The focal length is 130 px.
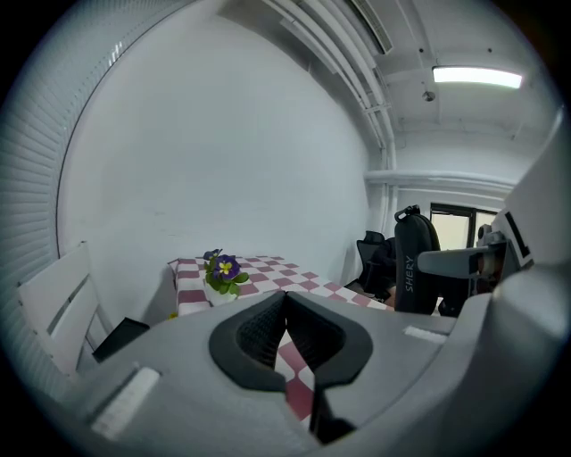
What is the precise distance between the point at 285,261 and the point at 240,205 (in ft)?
1.408

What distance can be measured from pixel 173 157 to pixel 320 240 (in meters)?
1.299

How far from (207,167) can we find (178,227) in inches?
12.87

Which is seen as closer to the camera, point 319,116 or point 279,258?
point 279,258

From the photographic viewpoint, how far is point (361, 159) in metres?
1.848

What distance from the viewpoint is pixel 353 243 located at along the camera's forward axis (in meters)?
1.944

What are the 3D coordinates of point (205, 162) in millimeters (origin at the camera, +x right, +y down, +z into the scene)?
(-403, -331, 580)

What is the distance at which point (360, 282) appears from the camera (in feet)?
4.839

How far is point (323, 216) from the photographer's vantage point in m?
1.299

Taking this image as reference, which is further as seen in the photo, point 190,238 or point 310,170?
point 310,170

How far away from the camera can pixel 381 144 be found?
1.834 m

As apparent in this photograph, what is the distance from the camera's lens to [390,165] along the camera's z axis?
184.4 centimetres

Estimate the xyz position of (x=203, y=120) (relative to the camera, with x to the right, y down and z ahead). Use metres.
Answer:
(-0.423, -0.557, 0.521)

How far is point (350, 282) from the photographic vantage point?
2.177 meters

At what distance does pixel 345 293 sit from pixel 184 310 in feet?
1.833

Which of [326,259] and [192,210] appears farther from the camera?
[326,259]

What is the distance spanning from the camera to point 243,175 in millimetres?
724

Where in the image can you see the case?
(411, 259)
